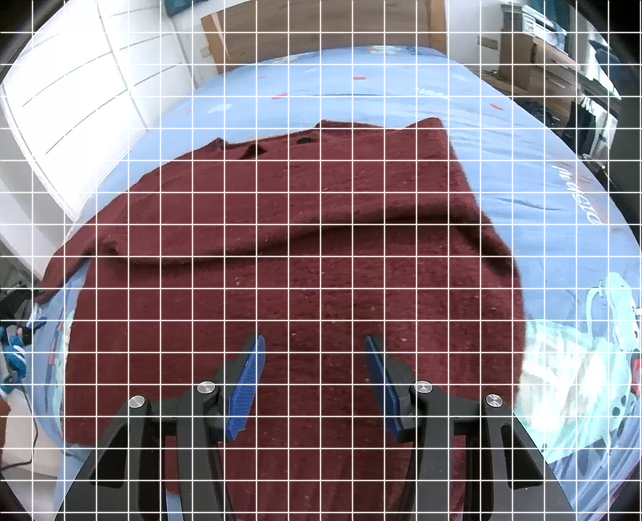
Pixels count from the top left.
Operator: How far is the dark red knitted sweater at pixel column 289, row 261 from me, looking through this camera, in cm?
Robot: 20.2 cm
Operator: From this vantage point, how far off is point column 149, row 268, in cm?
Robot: 23.4 cm
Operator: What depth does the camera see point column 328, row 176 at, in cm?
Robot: 24.3 cm
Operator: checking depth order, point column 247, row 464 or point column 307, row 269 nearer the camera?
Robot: point column 247, row 464
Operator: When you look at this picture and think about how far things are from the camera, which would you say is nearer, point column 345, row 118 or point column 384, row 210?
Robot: point column 384, row 210
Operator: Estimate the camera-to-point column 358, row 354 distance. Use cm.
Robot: 15.1 cm
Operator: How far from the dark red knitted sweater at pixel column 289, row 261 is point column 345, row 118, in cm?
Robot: 32.5 cm
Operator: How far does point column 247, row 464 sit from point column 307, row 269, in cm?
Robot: 15.5 cm
